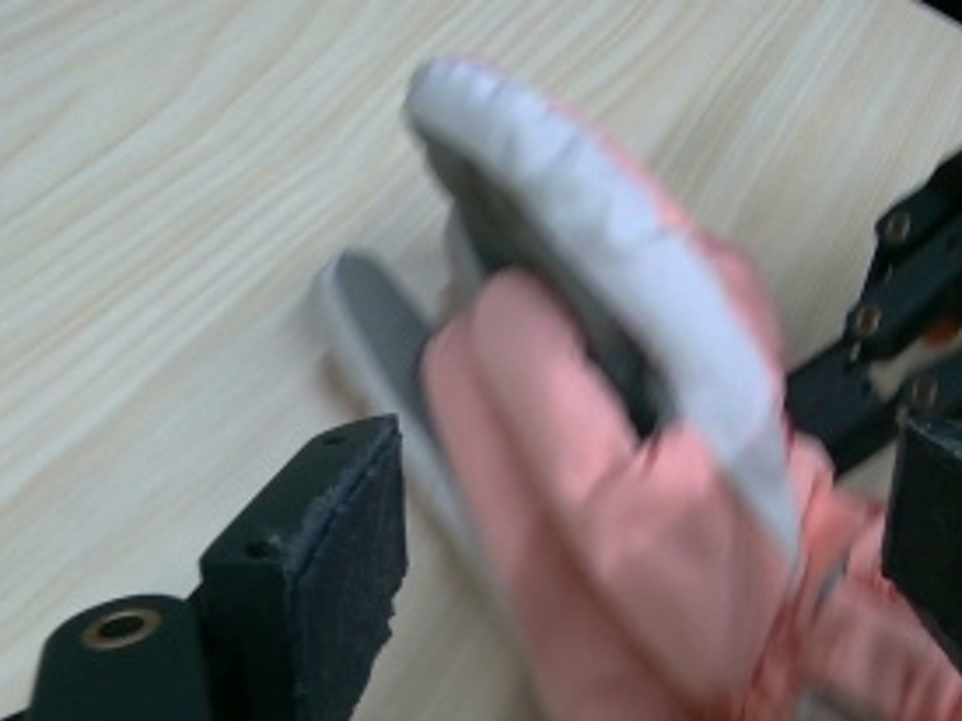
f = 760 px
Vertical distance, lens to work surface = 0.183 m.
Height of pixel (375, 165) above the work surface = 0.000 m.
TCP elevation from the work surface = 0.084 m.
